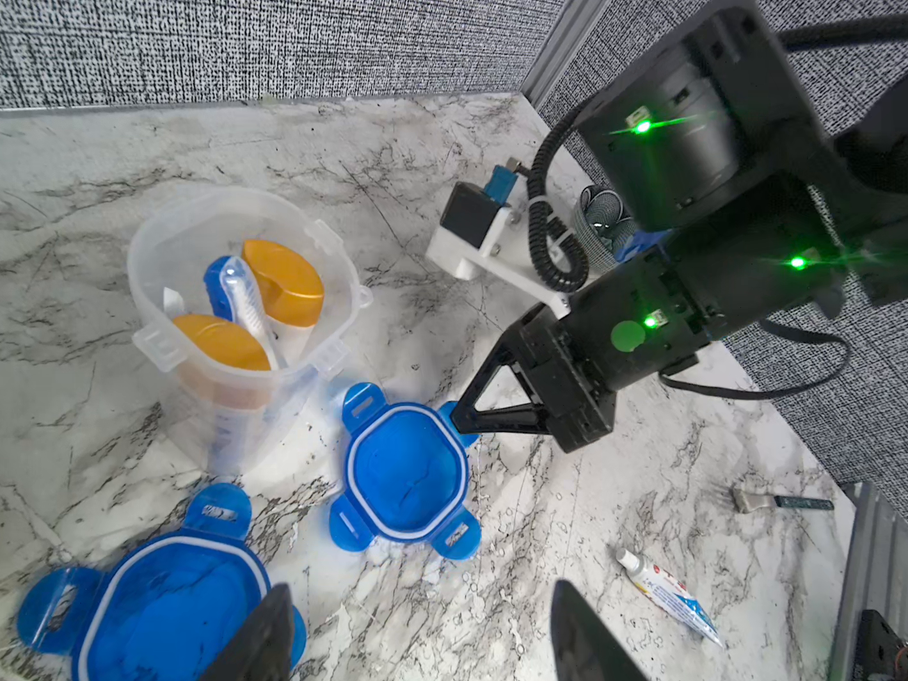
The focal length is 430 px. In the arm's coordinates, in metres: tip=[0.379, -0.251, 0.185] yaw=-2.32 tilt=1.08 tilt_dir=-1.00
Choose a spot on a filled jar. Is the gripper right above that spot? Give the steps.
Filled jar: pixel (245, 313)
Going straight down, the gripper lands at: (277, 627)
Error right in the picture ≈ -0.048 m
Error up in the picture ≈ 0.096 m
Picture right, in the arm's axes = (cos(yaw), sin(yaw)) = (cos(-2.32), sin(-2.32)) = (-0.681, -0.732)
Picture up, in the arm's axes = (-sin(yaw), cos(yaw)) = (0.732, -0.681)
Move = error right × picture right + error up × picture up = -0.048 × (-0.681, -0.732) + 0.096 × (0.732, -0.681) = (0.103, -0.030) m
Target = tip + move = (0.379, -0.251) + (0.103, -0.030) = (0.482, -0.281) m
Distance to move = √(0.103² + (-0.030)²) = 0.107 m
Lined up (within 0.02 m)? 0.107 ≥ 0.02, so no
